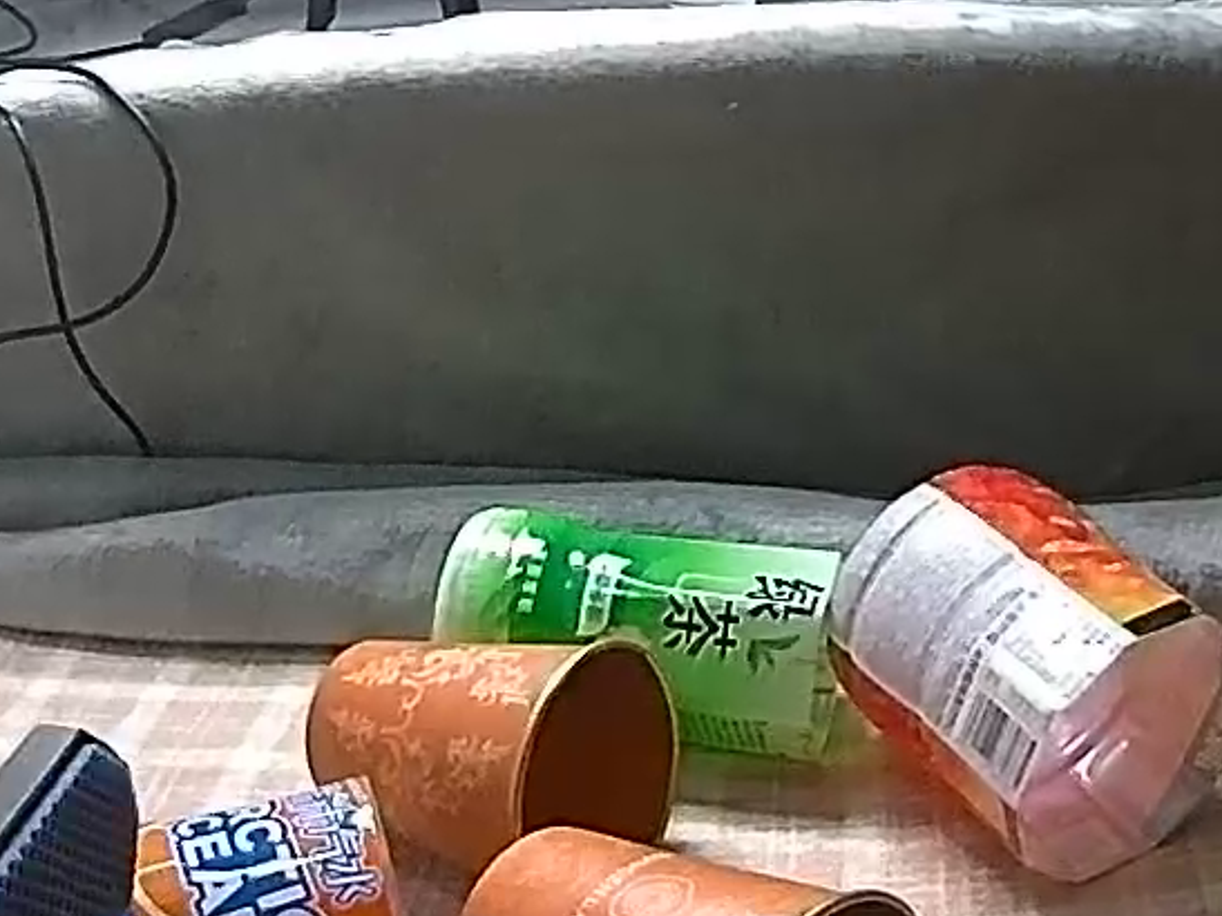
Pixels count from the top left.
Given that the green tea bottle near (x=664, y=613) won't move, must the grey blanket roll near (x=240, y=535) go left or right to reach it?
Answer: right
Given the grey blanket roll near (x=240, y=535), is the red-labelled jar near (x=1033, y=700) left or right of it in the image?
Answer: right
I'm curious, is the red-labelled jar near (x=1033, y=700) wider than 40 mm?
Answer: yes
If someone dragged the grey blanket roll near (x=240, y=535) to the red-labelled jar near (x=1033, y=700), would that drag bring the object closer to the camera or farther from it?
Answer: closer
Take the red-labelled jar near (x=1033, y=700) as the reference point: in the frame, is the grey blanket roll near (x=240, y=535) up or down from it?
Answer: up
